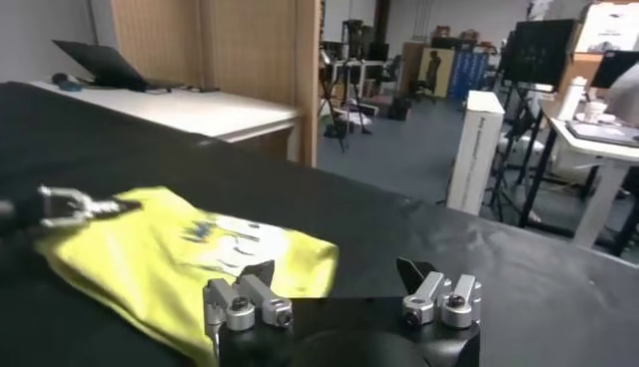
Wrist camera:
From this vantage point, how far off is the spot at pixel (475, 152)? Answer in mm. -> 1123 mm
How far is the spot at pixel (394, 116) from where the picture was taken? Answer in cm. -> 521.9 cm
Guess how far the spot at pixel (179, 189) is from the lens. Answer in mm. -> 602 mm
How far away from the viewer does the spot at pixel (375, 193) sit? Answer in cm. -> 64.2 cm
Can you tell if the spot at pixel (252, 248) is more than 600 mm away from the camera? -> Nope
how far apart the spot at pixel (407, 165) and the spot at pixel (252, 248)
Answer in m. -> 3.053 m
